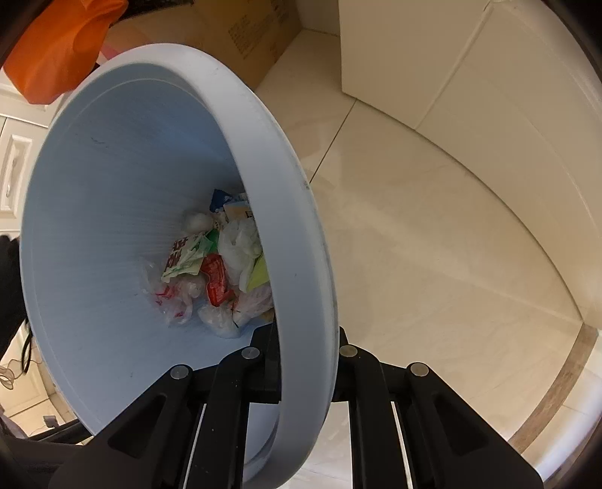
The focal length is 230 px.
the spot at column 434, row 216 observed depth: 11 inches
the spot at column 377, row 181 minus the spot at column 215, row 403 depth: 9 inches
the spot at column 124, row 130 depth value: 5 inches
measured depth of the spot at column 389, row 316: 11 inches
